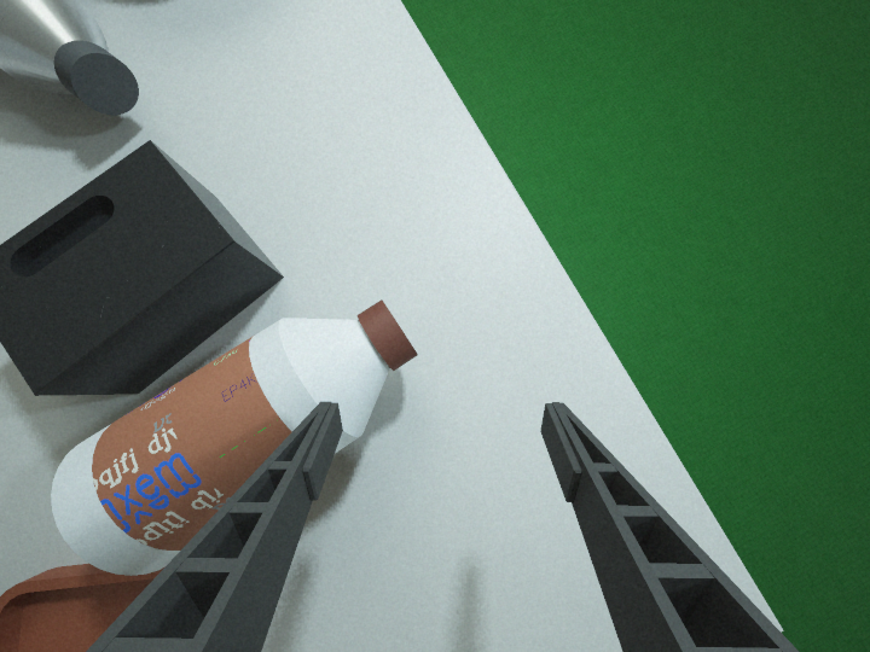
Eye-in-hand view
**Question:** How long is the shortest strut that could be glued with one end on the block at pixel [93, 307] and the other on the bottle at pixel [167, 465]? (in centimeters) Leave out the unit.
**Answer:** 2.3

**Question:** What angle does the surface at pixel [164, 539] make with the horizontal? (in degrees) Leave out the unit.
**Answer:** 48

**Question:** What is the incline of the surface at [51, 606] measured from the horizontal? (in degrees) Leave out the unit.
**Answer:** 0

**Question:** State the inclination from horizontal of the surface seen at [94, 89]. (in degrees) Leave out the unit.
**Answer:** 90

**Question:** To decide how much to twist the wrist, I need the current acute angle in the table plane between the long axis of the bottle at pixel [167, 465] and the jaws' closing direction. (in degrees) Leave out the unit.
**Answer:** 34

